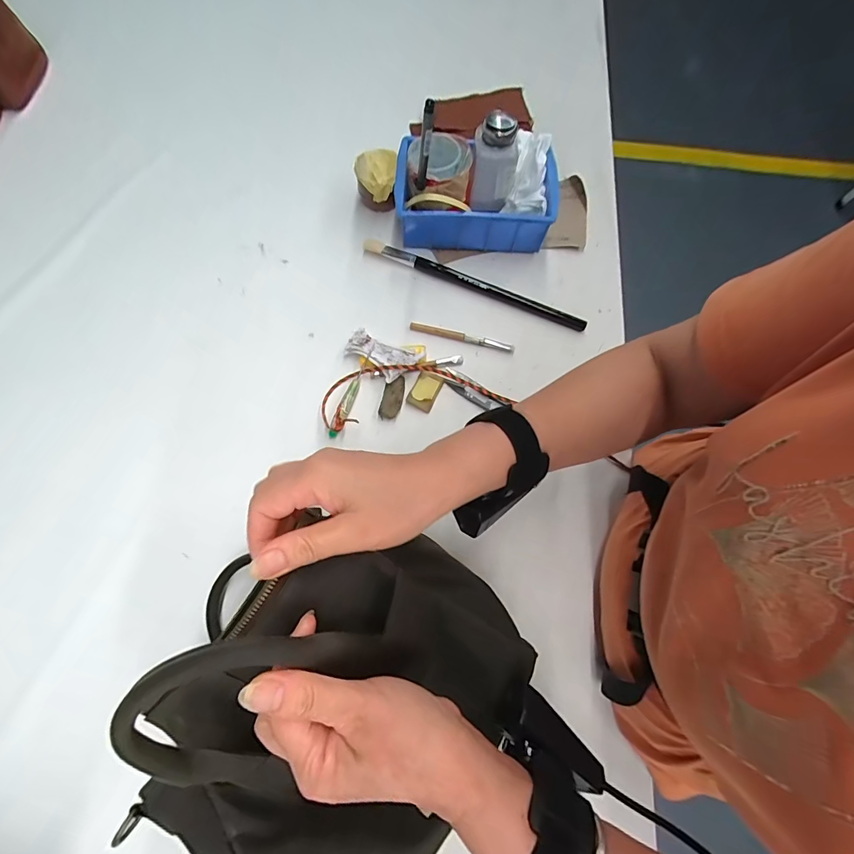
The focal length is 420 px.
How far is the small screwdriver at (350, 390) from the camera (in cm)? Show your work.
Opposite edges: (369, 351), (331, 438)
Actual size across the line of sight ~ 10.8 cm
Size in the image = sqrt((369 - 331)**2 + (438 - 351)**2) = 95 px
Distance = focal length * actual size / size in the image = 420 * 10.8 / 95 = 47.7 cm
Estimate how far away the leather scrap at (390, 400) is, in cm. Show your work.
Opposite edges: (399, 375), (387, 420)
Actual size across the line of sight ~ 5.3 cm
Size in the image = sqrt((399 - 387)**2 + (420 - 375)**2) = 47 px
Distance = focal length * actual size / size in the image = 420 * 5.3 / 47 = 47.4 cm
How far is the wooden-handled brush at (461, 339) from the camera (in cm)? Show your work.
Opposite edges: (409, 325), (513, 349)
Actual size across the line of sight ~ 13.1 cm
Size in the image = sqrt((513 - 409)**2 + (349 - 325)**2) = 107 px
Distance = focal length * actual size / size in the image = 420 * 13.1 / 107 = 51.4 cm
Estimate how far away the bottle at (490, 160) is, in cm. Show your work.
Opposite edges: (499, 110), (490, 212)
Actual size across the line of sight ~ 12.8 cm
Size in the image = sqrt((499 - 490)**2 + (212 - 110)**2) = 102 px
Distance = focal length * actual size / size in the image = 420 * 12.8 / 102 = 52.7 cm
